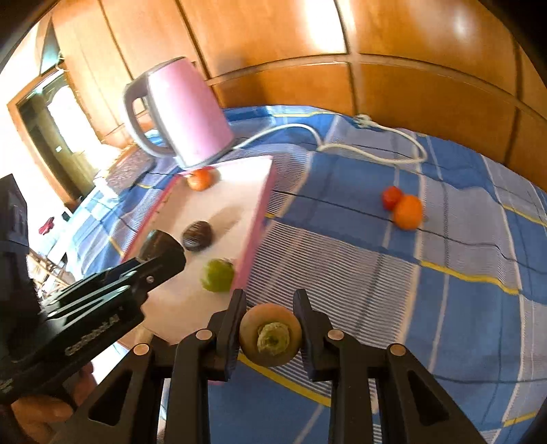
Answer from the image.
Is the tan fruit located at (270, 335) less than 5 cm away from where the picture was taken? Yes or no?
no
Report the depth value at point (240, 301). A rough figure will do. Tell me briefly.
It's roughly 10 cm from the lens.
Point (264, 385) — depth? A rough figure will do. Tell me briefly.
It's roughly 14 cm from the lens.
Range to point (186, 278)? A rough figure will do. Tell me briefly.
The camera is 23 cm from point (186, 278).
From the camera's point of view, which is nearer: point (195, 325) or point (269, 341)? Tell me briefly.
I'd say point (269, 341).
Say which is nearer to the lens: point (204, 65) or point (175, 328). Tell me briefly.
Point (175, 328) is closer to the camera.
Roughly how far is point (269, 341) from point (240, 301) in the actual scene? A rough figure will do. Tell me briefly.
That's roughly 3 cm.
